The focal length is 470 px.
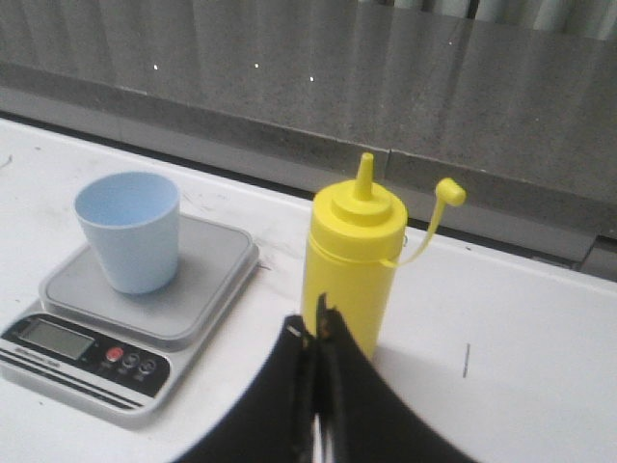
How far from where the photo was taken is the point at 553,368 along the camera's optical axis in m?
0.413

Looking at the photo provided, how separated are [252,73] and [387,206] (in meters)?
0.431

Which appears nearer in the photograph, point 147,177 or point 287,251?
point 147,177

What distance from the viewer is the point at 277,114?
560mm

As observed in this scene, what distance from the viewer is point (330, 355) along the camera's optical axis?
0.091m

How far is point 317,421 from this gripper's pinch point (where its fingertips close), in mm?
16

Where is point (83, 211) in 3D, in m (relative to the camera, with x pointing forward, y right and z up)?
(0.352, -0.164, 0.006)

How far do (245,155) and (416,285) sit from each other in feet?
0.850

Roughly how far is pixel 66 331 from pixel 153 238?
111mm

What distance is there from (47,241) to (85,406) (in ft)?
0.700

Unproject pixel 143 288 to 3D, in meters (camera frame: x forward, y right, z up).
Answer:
(0.386, -0.131, -0.055)

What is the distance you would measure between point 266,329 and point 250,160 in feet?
0.800

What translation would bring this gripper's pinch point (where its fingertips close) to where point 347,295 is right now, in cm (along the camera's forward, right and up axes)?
(20.2, 2.5, -1.8)

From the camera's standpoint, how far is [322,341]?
3.80 inches

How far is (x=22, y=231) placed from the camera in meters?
0.506

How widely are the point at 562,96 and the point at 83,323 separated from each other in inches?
25.96

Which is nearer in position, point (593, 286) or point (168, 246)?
point (168, 246)

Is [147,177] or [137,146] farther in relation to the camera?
[137,146]

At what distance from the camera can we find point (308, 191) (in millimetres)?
584

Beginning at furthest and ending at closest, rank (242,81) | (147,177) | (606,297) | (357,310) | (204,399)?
(242,81) → (606,297) → (147,177) → (204,399) → (357,310)

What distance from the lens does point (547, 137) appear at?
0.559 m

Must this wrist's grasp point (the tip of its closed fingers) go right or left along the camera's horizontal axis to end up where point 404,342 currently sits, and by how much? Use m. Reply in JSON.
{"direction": "right", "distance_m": 0.085}

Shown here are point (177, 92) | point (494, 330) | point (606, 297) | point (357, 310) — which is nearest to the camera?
point (357, 310)

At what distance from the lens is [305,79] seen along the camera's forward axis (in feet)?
2.140

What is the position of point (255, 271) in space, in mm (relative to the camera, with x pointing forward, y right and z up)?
(478, -50, -51)

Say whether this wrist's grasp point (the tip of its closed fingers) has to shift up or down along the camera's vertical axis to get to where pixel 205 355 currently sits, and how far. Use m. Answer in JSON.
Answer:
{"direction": "down", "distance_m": 0.079}

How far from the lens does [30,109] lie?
678mm
